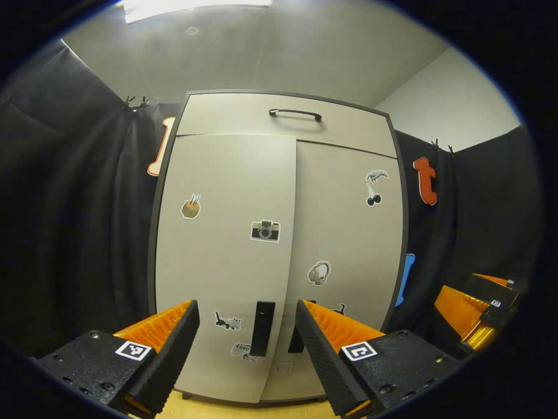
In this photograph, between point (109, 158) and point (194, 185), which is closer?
point (194, 185)

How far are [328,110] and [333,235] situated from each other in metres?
0.326

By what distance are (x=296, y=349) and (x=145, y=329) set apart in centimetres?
34.3

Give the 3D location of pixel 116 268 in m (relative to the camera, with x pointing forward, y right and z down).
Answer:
(0.547, -0.626, 0.262)

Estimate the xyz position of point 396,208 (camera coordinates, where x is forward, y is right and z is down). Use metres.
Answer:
(0.368, 0.253, -0.004)

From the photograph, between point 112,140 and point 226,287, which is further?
point 112,140

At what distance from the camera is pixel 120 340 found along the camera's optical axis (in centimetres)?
5.1

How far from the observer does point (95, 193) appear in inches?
19.72

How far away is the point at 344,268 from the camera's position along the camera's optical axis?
0.336 m

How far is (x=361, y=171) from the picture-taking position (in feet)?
1.225

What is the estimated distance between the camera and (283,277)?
0.992 ft

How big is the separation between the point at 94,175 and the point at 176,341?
2.627 ft

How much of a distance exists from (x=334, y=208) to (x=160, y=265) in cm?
33.6

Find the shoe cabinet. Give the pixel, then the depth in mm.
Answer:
(280,250), 310 mm

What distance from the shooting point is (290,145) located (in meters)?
0.347

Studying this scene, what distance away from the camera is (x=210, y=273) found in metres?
0.296

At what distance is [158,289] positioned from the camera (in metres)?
0.283
